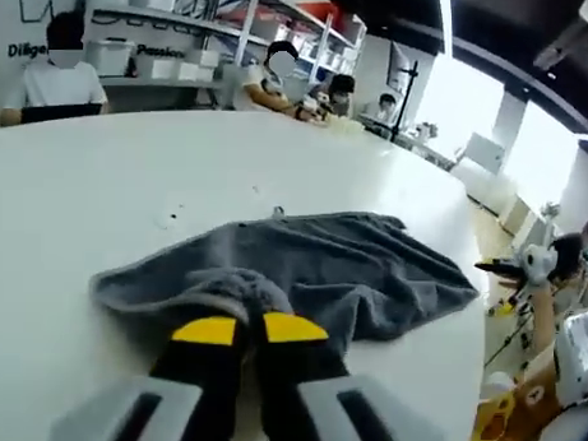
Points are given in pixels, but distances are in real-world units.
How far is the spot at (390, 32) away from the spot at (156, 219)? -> About 6684 mm.
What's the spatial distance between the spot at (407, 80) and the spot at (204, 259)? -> About 2524 mm.
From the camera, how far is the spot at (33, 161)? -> About 361 mm.
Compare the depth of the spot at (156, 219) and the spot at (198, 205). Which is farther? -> The spot at (198, 205).
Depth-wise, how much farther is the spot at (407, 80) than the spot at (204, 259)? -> About 1780 mm.
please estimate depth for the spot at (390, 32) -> About 4840 mm.
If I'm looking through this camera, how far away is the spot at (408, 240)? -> About 591 mm.
